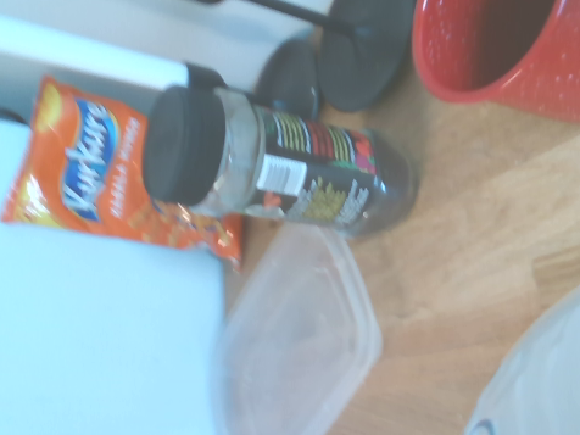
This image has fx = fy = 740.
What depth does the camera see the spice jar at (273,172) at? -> About 39.7 cm from the camera.
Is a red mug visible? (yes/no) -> Yes.
